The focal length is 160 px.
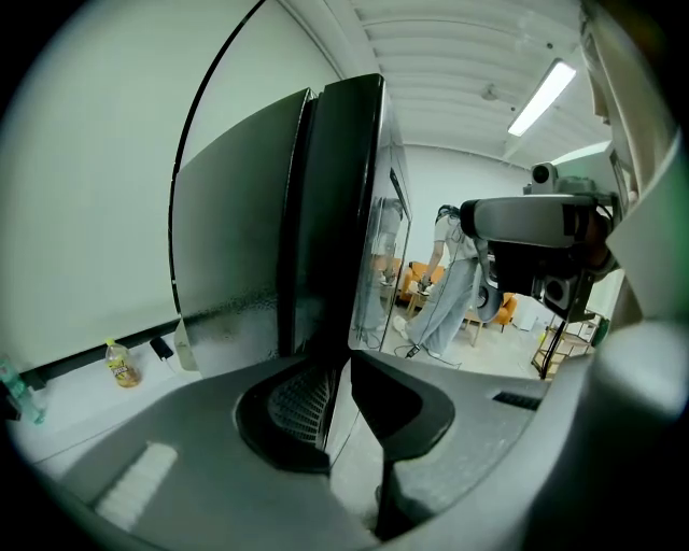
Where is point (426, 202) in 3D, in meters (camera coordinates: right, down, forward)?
(1.450, -1.216, 2.494)

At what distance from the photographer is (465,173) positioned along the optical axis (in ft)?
7.067

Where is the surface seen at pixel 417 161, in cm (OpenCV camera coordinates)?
(130.4, -195.4, 237.8)

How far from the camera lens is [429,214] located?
2.525m

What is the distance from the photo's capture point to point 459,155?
2106 millimetres

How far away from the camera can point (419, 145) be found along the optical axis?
2.292 meters

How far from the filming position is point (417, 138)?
2.181m

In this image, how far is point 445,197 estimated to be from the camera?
2377mm

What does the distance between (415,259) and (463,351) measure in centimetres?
168.1

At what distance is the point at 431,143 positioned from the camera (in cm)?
213.6

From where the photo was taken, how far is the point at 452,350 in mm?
1542
